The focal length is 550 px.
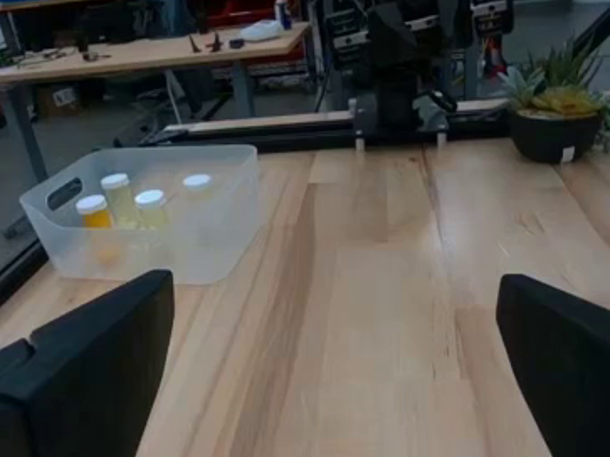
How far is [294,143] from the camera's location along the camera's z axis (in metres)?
0.760

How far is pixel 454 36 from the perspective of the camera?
50.3 centimetres

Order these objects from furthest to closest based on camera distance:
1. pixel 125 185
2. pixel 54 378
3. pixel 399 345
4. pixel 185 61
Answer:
pixel 185 61
pixel 125 185
pixel 399 345
pixel 54 378

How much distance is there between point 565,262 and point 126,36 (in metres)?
3.201

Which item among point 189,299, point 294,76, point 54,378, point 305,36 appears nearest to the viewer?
point 54,378

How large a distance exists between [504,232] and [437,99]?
27.9 cm

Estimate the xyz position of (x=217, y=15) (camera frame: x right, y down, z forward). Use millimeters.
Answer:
(-628, -1521, 3820)

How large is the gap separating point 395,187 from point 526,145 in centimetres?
16.0

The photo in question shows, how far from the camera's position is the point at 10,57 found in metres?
2.689

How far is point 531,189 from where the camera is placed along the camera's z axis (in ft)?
1.866

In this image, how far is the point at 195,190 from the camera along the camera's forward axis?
0.514m

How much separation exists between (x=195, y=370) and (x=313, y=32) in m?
2.590

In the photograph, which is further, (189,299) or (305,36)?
(305,36)

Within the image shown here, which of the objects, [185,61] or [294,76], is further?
[294,76]

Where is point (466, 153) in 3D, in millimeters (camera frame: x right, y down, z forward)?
(200, -94, 676)

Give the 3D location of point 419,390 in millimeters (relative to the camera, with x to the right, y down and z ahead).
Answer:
(69, 99, 336)

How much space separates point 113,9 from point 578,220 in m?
3.234

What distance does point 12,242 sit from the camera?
8.628 ft

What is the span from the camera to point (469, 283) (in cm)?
43.0

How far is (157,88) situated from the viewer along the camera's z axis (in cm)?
439.7

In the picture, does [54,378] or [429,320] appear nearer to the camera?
[54,378]

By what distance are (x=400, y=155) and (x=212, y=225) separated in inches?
12.71

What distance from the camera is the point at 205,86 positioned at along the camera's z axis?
327.1cm
